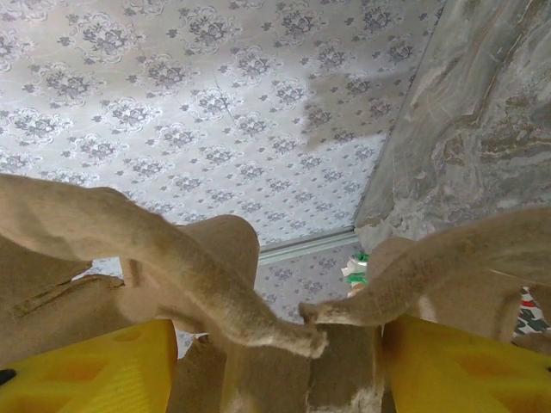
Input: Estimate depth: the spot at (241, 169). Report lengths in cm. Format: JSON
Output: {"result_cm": 67.8}
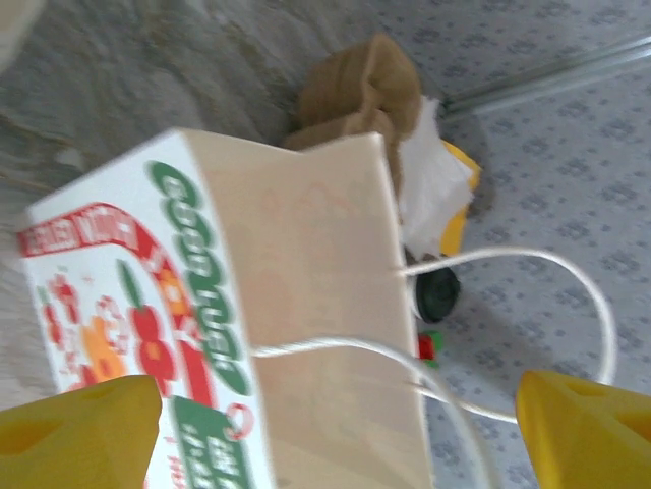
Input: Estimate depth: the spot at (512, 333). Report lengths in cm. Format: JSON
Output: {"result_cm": 69.4}
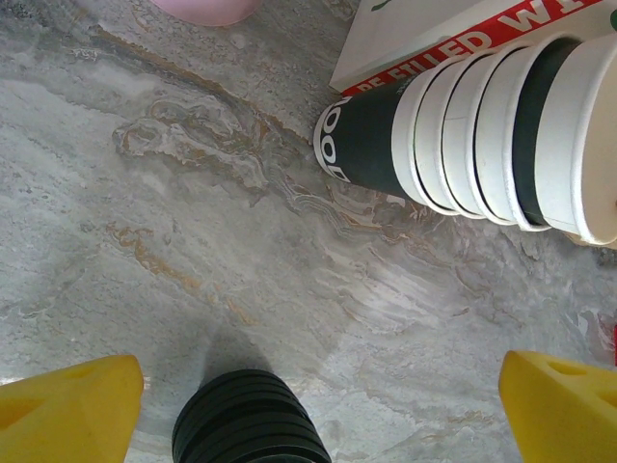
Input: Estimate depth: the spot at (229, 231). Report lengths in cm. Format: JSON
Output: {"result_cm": 27.2}
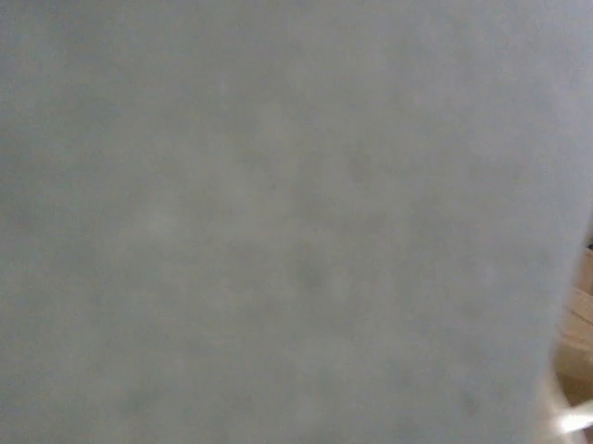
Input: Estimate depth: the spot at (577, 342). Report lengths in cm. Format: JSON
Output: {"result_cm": 21.5}
